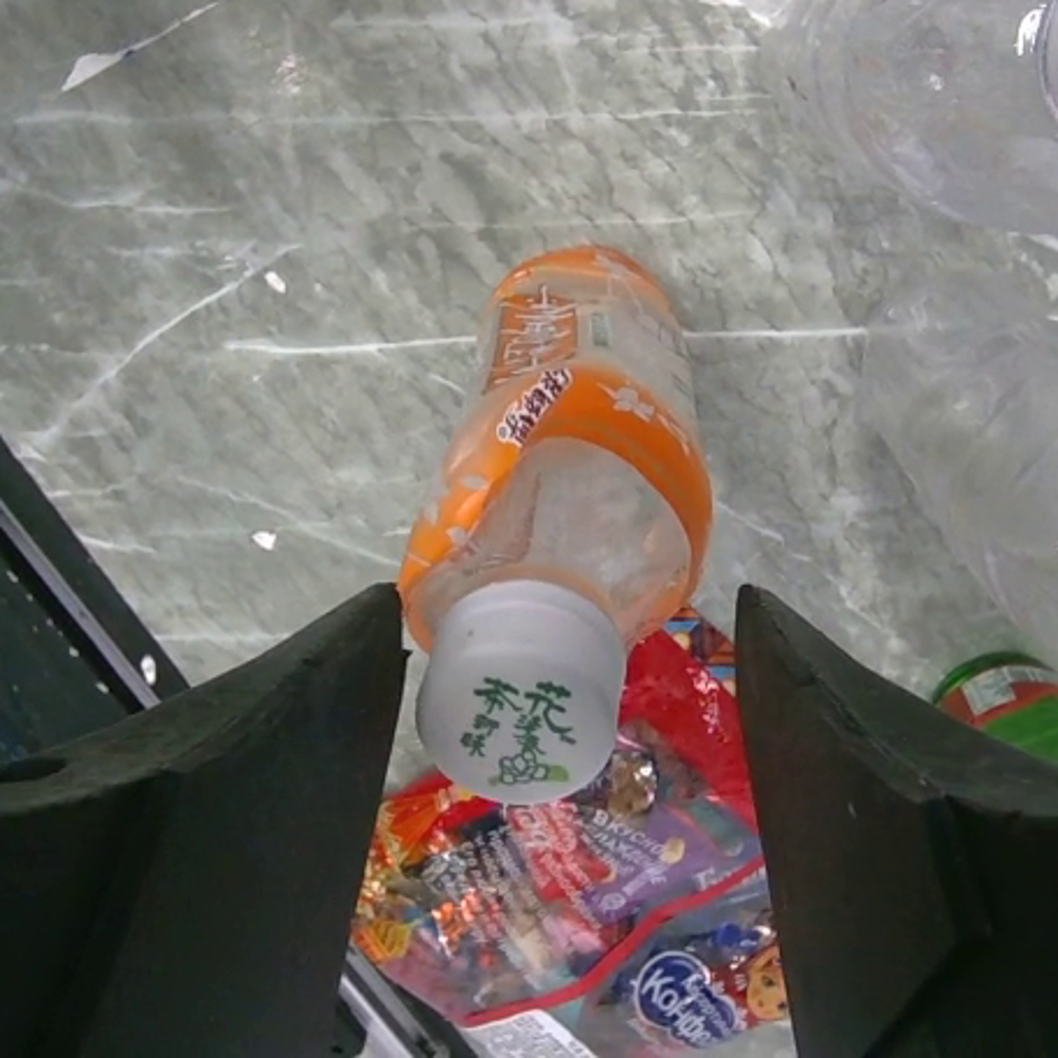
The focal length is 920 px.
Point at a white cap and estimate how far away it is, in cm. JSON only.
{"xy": [520, 692], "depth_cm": 13.1}
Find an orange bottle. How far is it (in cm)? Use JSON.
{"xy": [562, 530], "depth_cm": 15.2}
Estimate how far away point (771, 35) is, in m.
0.289
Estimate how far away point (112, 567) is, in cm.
37.9
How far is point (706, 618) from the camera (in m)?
0.380
